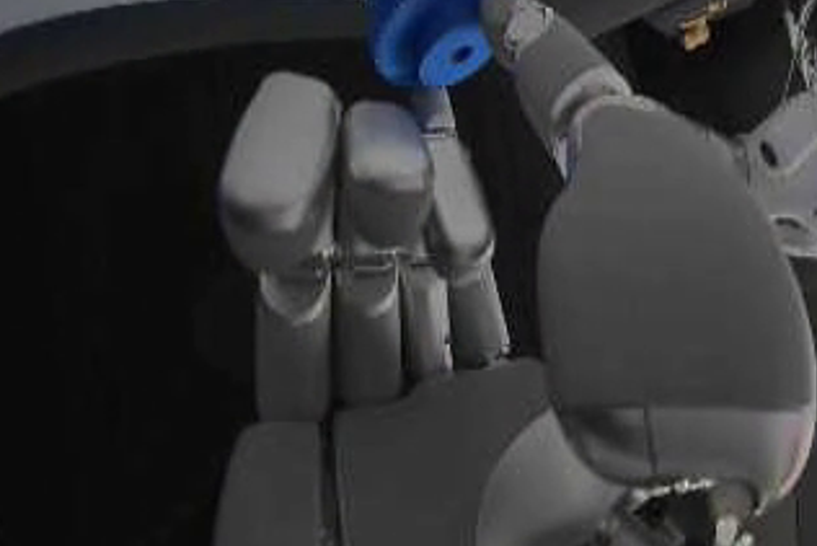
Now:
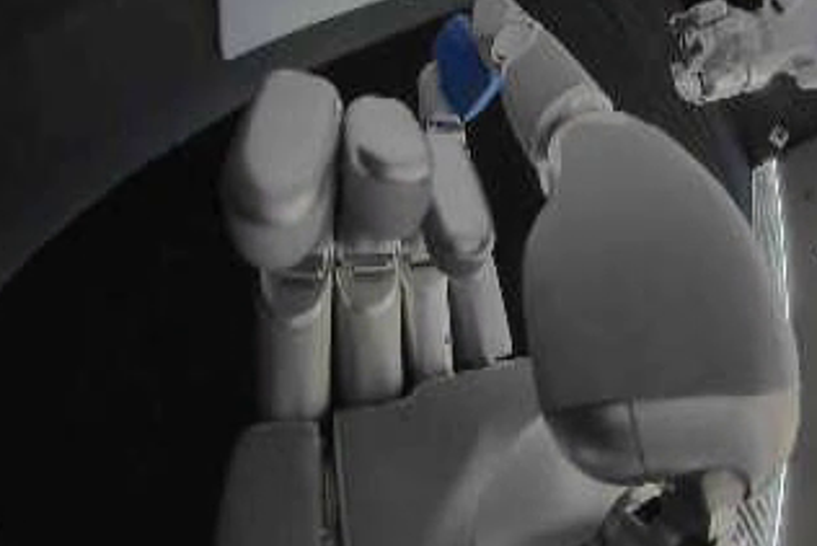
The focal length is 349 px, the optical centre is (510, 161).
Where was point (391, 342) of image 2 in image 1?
moved
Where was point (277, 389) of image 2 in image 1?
on the gripper
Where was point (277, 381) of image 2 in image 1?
on the gripper
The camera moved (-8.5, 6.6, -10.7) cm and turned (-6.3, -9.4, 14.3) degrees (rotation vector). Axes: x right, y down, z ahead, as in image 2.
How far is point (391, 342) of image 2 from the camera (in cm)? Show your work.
Same point in image 1: it moved, so can't triangulate
Depth ≈ 9.0 cm
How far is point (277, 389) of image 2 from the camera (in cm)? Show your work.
Same point in image 1: it moves with the camera, so can't triangulate
Depth ≈ 7.1 cm
